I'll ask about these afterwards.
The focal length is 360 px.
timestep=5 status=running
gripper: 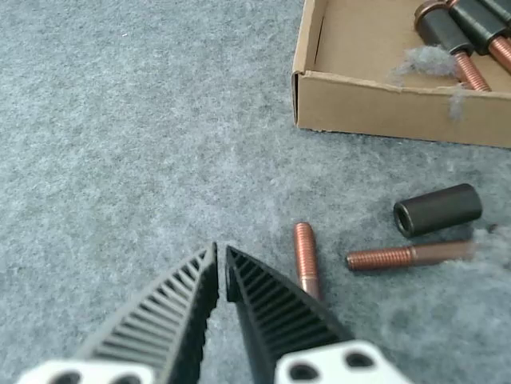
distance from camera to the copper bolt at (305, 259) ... 162 mm
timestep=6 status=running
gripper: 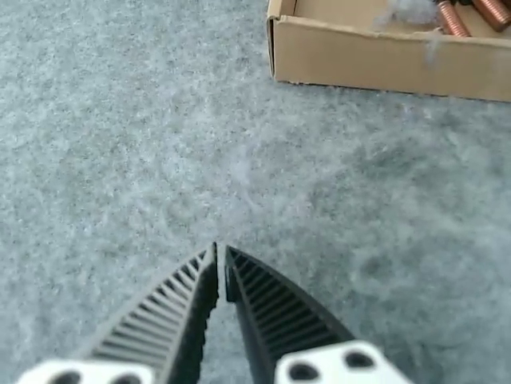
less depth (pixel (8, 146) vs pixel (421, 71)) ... Pixel (421, 71)
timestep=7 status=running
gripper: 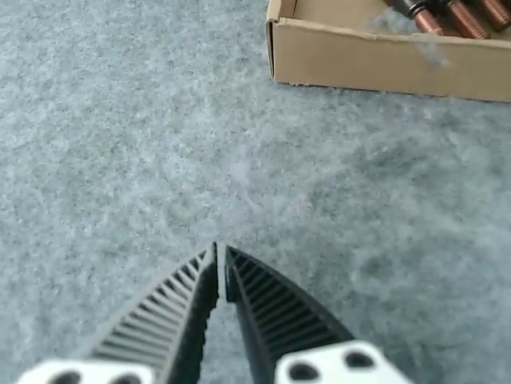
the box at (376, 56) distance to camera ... 163 mm
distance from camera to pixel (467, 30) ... 184 mm
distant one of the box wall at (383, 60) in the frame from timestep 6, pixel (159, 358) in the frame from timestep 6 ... The box wall at (383, 60) in the frame from timestep 6
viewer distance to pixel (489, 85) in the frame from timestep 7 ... 166 mm
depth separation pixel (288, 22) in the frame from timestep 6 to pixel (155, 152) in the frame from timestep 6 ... 35 mm
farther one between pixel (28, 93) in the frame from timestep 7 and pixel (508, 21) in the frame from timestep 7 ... Pixel (28, 93) in the frame from timestep 7
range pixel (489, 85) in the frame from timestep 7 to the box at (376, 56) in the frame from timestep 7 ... 55 mm
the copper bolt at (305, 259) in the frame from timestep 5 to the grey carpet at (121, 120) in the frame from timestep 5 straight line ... 150 mm
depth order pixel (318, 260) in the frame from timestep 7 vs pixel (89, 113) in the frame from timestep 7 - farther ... Pixel (89, 113) in the frame from timestep 7
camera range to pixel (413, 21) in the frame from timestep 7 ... 196 mm
